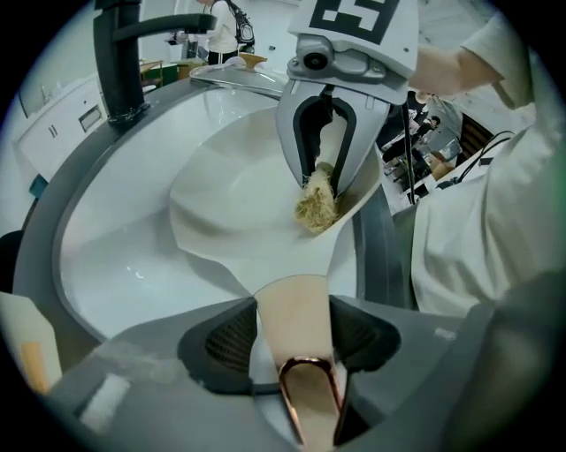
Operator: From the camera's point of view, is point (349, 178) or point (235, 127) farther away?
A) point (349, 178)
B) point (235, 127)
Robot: B
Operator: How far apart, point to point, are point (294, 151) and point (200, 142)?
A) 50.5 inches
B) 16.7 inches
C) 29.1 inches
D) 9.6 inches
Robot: D
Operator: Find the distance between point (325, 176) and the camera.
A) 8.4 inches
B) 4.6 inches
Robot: B
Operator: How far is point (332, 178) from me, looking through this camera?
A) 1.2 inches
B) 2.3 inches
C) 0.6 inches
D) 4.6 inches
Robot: D
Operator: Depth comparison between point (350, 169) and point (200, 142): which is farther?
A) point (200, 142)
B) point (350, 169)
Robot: A
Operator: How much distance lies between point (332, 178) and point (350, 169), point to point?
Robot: 0.8 inches.
